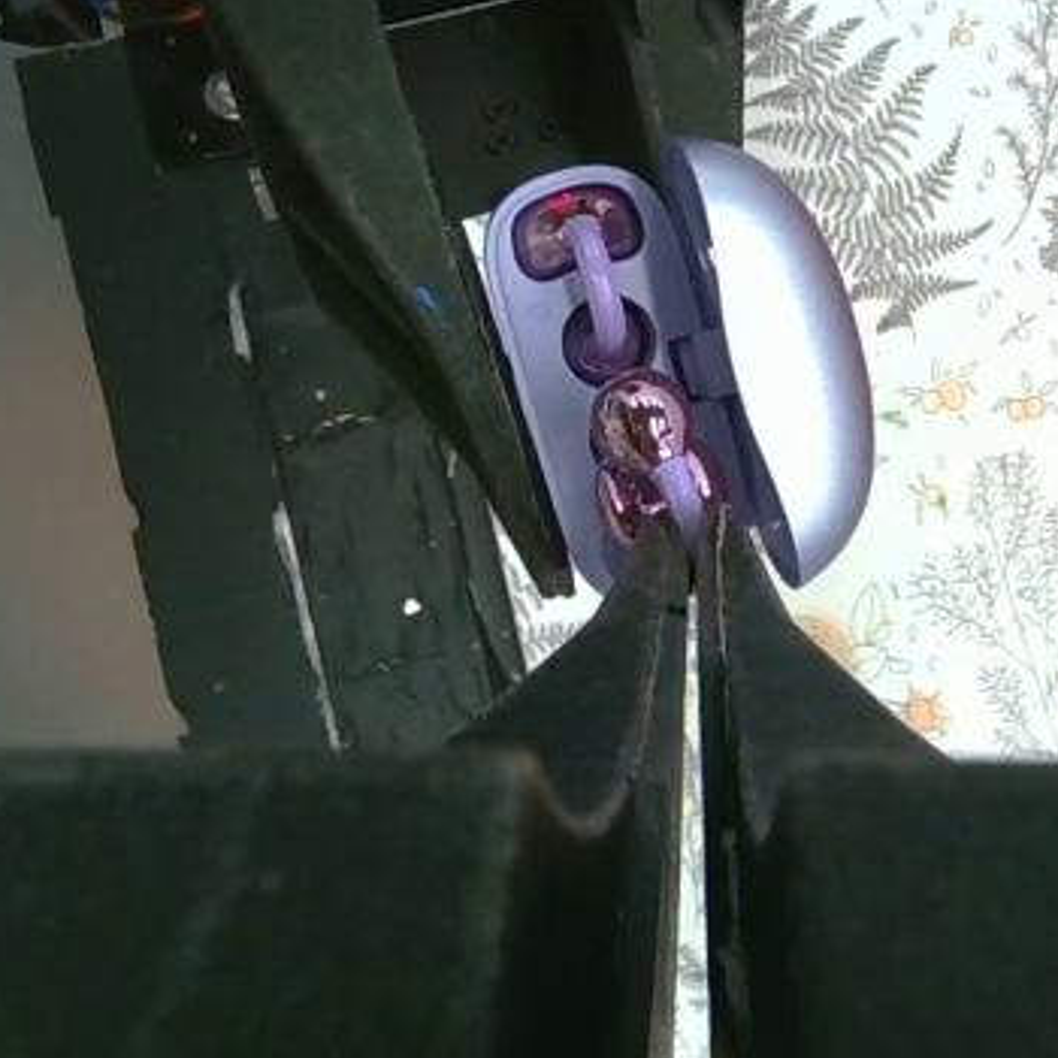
distance camera to the lid at x=778, y=312 - 14.9 centimetres.
distance camera to the lavender charging case at x=730, y=273 - 14.7 centimetres.
